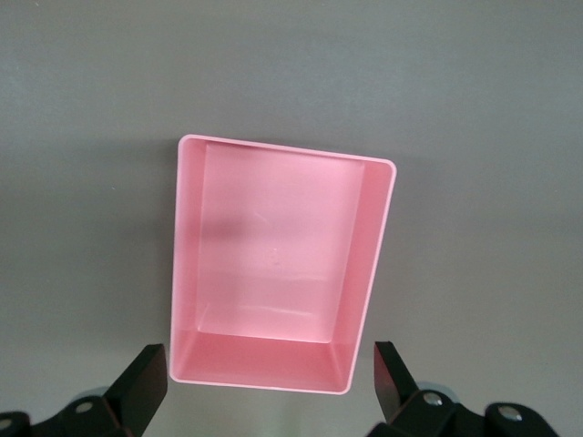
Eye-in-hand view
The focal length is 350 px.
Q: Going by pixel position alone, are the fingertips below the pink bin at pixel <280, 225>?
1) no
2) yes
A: 2
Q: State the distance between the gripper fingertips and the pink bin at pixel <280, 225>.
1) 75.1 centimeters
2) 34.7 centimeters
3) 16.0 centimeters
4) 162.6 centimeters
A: 2
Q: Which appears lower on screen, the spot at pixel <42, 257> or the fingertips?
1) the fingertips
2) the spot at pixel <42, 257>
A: 1
